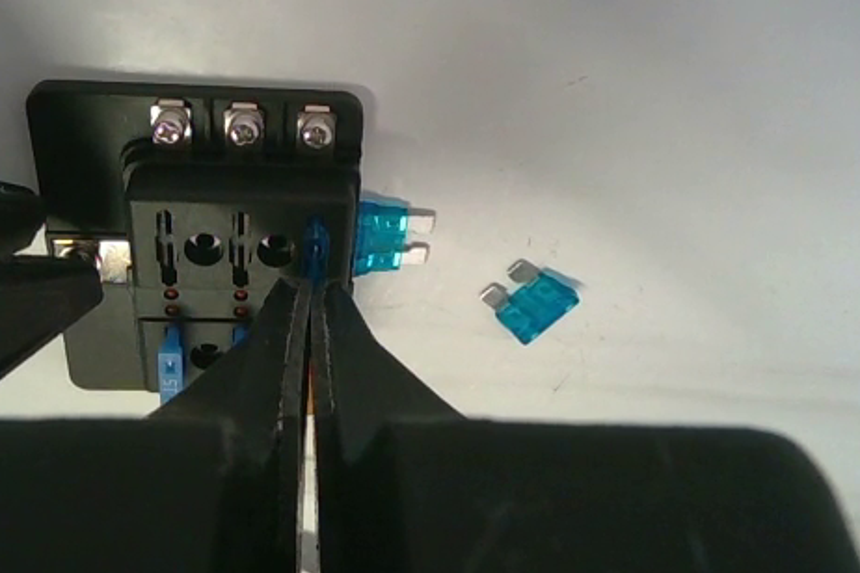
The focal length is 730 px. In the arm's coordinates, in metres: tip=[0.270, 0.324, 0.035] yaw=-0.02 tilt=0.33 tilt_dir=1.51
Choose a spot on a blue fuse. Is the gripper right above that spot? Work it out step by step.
Blue fuse: at (544, 298)
Where the gripper would land: (296, 272)
Gap right in the image ≈ 0.061 m
Gap up in the image ≈ -0.023 m
Image right, in the arm's axes = (cos(yaw), sin(yaw)) = (cos(-0.02), sin(-0.02)) = (1.000, -0.020)
Image up, in the arm's axes = (-sin(yaw), cos(yaw)) = (0.020, 1.000)
Move = gap right × image right + gap up × image up = 0.061 × (1.000, -0.020) + (-0.023) × (0.020, 1.000) = (0.061, -0.024) m
New position = tip + move = (0.270, 0.324) + (0.061, -0.024) = (0.331, 0.300) m
Length of the move = √(0.061² + (-0.024)²) = 0.066 m
Lined up (within 0.02 m)? 0.066 ≥ 0.02, so no
